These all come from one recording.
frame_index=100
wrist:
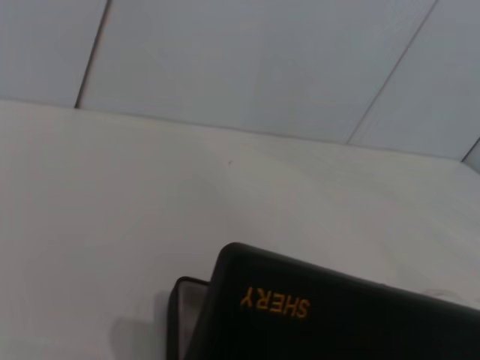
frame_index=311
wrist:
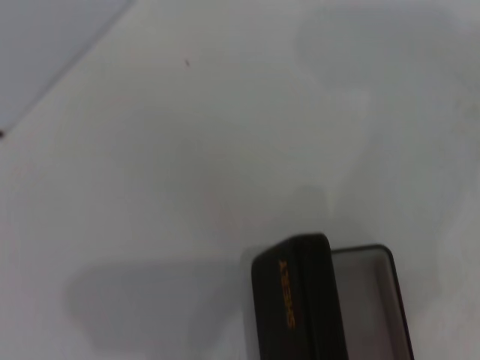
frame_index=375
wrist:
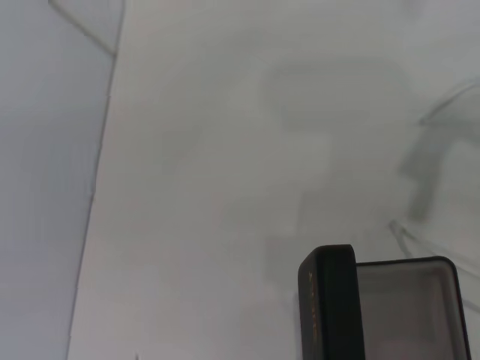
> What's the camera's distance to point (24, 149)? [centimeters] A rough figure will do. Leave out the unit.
34
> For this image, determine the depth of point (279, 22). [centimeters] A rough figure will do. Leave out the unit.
39
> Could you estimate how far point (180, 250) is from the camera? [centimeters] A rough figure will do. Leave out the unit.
36
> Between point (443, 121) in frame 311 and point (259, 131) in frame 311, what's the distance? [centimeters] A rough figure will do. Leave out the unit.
12
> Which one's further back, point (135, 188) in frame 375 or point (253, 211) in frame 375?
point (135, 188) in frame 375
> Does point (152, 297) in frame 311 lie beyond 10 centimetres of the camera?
Yes.
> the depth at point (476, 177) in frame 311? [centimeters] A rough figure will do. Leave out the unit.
28
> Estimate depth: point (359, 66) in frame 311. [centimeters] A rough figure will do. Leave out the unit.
31
